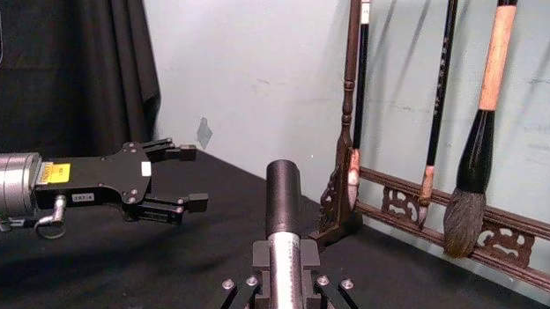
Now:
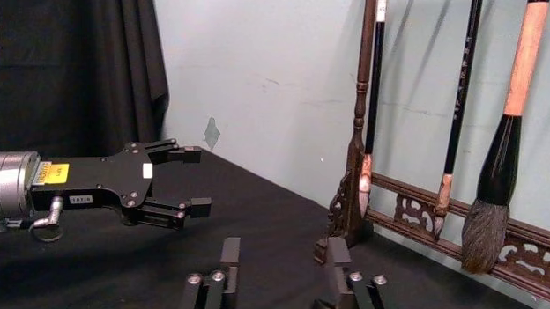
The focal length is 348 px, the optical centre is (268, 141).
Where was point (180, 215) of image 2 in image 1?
[178, 210]
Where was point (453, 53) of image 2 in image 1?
[433, 52]
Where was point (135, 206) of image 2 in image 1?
[135, 202]
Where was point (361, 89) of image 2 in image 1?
[348, 87]
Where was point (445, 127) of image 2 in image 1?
[427, 122]
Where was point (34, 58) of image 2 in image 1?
[25, 61]
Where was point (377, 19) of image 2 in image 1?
[362, 21]
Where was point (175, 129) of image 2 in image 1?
[167, 130]
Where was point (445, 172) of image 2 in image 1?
[427, 165]
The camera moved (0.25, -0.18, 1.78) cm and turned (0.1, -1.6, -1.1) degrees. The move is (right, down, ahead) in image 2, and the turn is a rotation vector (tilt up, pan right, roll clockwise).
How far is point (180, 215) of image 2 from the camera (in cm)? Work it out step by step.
Match in image 1: (178, 210)
Lens distortion: small
Without the rotation = (178, 210) rotated by (-0.1, 1.6, 1.1) degrees = (187, 209)
Shift in x = 187 − 180 = 7 px, too small to triangulate
Depth ≈ 29.3 cm
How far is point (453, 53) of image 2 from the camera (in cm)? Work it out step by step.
Match in image 1: (433, 52)
Lens distortion: small
Without the rotation = (433, 52) rotated by (-0.1, 1.6, 1.1) degrees = (447, 55)
Shift in x = 447 − 453 = -6 px, too small to triangulate
Depth ≈ 35.7 cm
